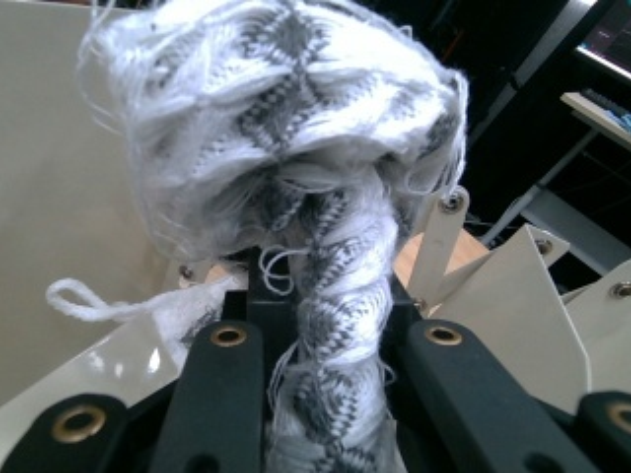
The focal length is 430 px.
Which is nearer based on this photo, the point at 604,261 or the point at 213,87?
the point at 213,87

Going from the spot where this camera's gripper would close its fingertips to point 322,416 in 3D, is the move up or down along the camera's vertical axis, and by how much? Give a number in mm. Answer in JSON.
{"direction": "down", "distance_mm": 24}

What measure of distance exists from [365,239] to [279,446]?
3.9 centimetres

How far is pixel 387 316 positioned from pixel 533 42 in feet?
6.853

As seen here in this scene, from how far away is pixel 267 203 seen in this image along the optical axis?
76 millimetres

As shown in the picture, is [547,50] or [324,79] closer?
[324,79]

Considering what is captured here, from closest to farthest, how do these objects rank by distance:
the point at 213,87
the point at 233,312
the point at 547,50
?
the point at 213,87 < the point at 233,312 < the point at 547,50

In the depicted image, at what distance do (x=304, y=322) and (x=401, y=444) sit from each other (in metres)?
0.027

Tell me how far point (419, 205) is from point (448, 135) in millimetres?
15

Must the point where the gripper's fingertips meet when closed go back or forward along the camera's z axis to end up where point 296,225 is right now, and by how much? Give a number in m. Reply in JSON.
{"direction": "back", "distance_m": 0.034}

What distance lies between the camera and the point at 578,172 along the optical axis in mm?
1802

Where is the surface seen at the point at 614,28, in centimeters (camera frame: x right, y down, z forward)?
(106.1, -74.5, 163.0)

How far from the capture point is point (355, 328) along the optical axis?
74 millimetres

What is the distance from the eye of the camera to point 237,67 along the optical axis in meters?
0.066

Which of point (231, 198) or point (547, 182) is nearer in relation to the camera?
point (231, 198)

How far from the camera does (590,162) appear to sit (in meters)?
1.768

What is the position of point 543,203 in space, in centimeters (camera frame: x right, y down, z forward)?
(94.5, -13.6, 187.9)

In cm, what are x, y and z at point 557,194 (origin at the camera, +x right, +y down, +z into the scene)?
(99.3, -17.6, 186.6)

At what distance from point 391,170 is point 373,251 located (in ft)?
0.048

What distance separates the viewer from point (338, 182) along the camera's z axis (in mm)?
74

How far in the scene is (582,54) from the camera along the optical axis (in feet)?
5.560

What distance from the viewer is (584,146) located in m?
1.725

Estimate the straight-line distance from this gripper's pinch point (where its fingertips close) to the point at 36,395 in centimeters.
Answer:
16.4

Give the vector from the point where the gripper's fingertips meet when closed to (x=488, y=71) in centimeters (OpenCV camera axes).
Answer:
(73.8, -71.5, 179.7)

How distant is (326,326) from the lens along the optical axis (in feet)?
0.243

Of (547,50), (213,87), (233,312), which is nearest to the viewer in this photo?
(213,87)
